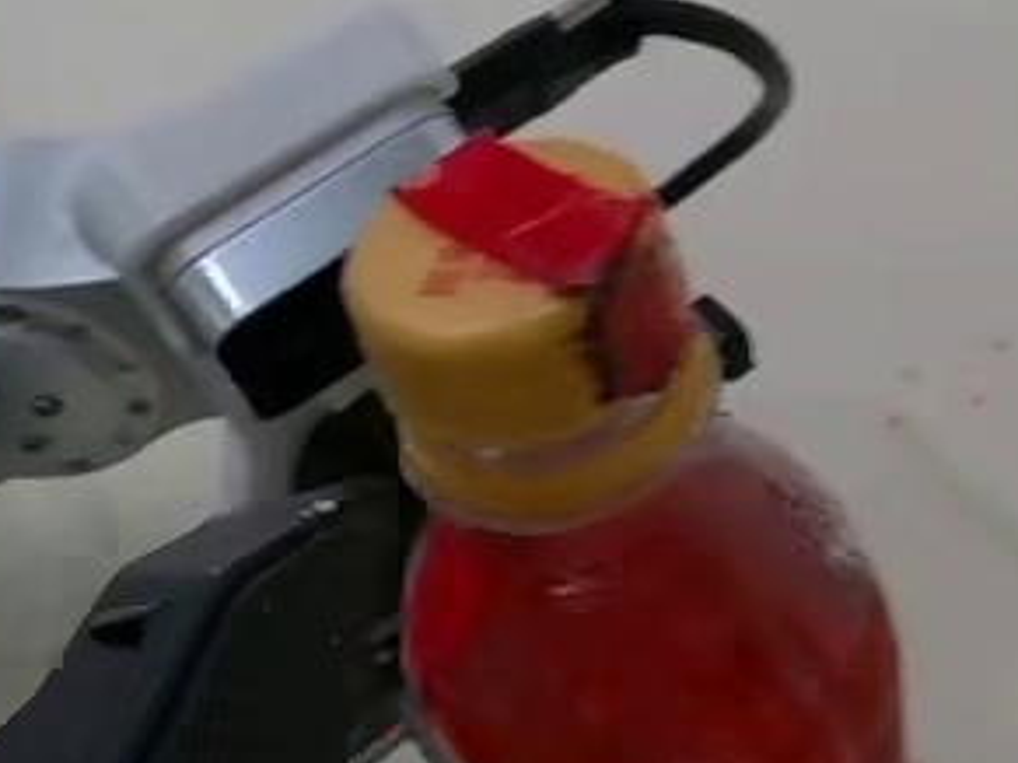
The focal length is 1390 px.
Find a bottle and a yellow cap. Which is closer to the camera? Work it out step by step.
Bottle: at (645, 635), depth ≈ 13.5 cm
Yellow cap: at (481, 355), depth ≈ 11.3 cm
Comparison: 11.3 < 13.5
Answer: yellow cap
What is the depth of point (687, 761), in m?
0.141
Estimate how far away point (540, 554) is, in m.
0.132
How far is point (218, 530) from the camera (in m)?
0.089
